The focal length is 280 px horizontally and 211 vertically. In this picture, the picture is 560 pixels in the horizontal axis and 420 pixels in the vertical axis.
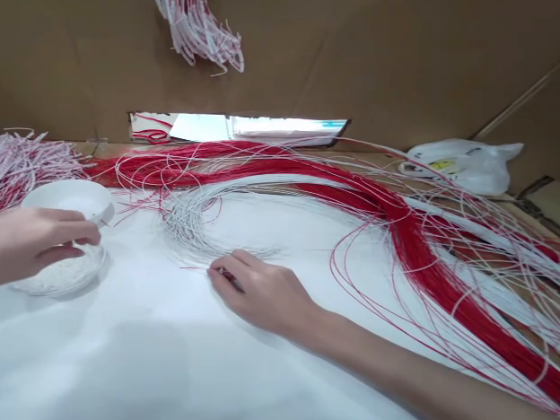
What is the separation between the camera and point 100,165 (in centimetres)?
42.6

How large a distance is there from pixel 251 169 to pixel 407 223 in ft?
0.81

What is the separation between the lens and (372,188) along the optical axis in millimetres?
537

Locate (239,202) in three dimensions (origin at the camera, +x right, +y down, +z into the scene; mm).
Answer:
(-61, -15, 457)

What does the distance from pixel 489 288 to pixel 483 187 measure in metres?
0.25

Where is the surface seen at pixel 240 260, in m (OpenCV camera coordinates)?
(-0.039, 0.071, 0.305)

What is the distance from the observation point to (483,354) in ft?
1.21

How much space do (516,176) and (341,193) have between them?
308 millimetres

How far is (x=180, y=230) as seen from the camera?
37.2 centimetres

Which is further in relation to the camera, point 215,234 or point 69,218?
point 215,234

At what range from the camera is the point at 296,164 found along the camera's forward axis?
570 millimetres

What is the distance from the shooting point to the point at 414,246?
46.2cm

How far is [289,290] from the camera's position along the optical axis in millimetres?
295

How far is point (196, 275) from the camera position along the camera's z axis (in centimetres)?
32.6

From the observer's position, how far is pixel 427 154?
673 millimetres

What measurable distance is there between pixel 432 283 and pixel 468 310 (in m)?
0.04

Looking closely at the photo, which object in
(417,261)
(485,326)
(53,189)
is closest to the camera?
(53,189)

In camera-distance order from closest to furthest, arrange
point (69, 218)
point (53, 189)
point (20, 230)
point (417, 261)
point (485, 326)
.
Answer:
point (20, 230) → point (69, 218) → point (53, 189) → point (485, 326) → point (417, 261)

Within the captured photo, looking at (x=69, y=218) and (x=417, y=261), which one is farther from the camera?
(x=417, y=261)

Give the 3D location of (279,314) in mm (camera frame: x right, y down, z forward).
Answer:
(-1, 130, 281)

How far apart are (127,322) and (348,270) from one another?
0.914 ft

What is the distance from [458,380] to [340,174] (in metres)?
0.39
